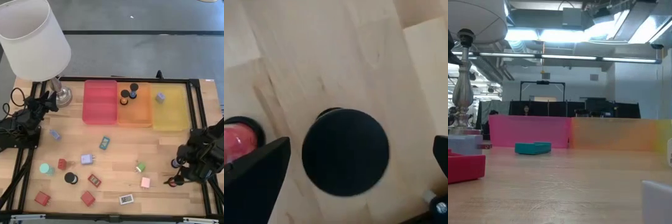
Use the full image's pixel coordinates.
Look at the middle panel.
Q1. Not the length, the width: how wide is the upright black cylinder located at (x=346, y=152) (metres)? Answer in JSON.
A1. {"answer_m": 0.042}

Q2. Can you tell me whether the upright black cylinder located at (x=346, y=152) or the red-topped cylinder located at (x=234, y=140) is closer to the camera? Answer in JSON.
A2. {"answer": "upright black cylinder"}

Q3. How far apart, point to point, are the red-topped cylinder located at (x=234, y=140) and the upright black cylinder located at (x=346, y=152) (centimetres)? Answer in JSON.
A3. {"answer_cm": 10.3}

